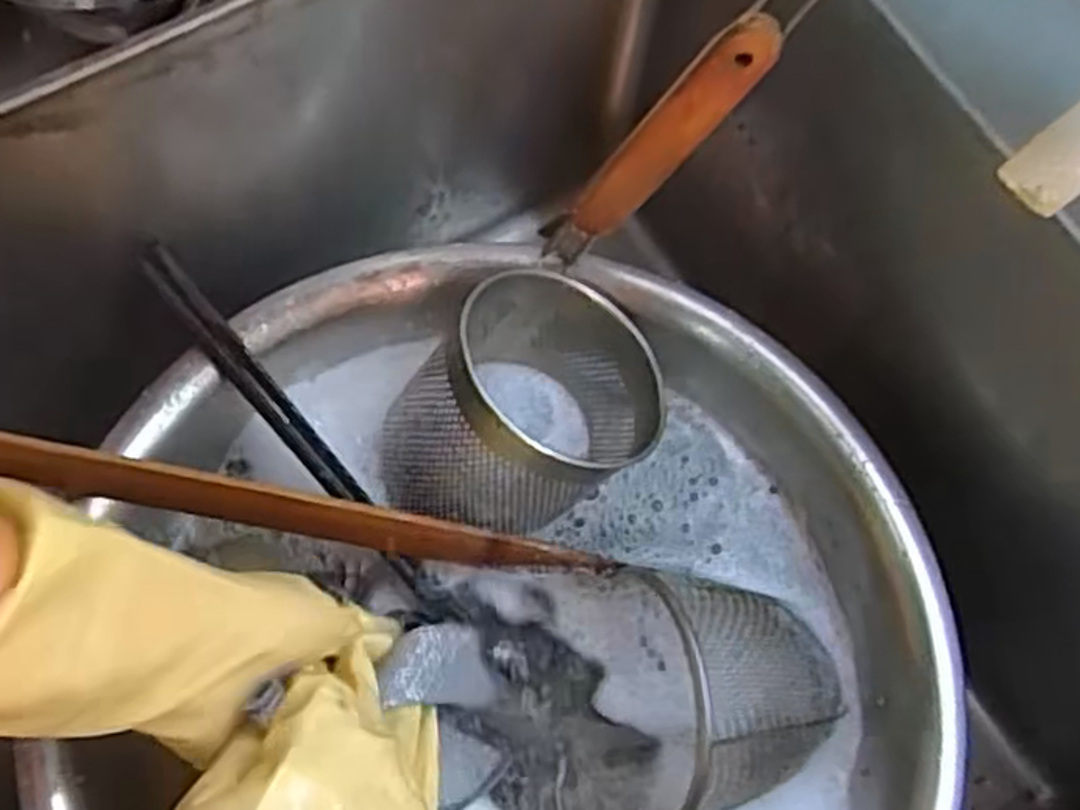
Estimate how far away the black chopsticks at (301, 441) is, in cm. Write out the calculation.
Edges: (144, 251), (421, 591)
Real size ≈ 23.0 cm
Apparent size = √((421 - 144)² + (591 - 251)²) = 439 px
Focal length ≈ 1010 px
Depth = focal length × real size / apparent size = 1010 × 23.0 / 439 = 52.9 cm
